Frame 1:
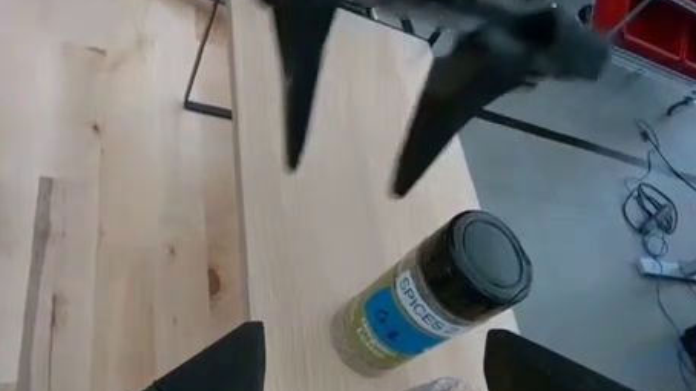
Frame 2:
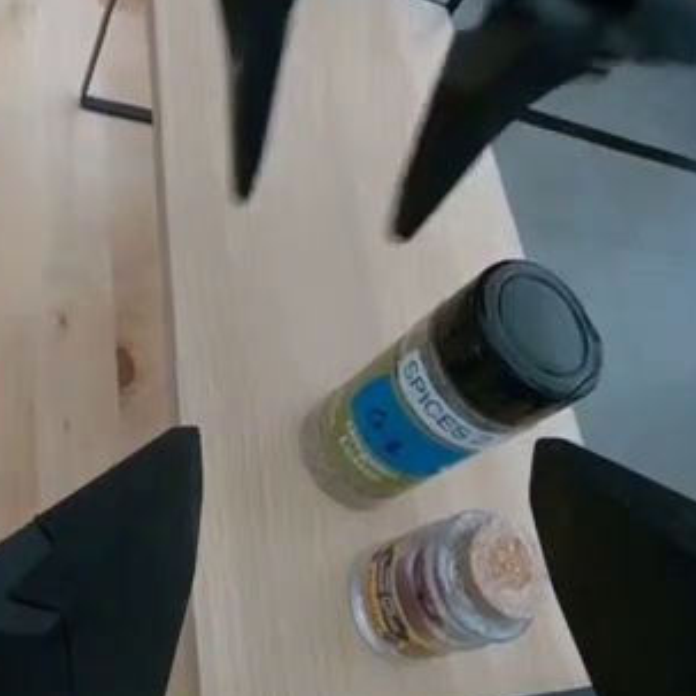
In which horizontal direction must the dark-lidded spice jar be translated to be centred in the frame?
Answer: left
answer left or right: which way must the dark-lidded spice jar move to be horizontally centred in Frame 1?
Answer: left
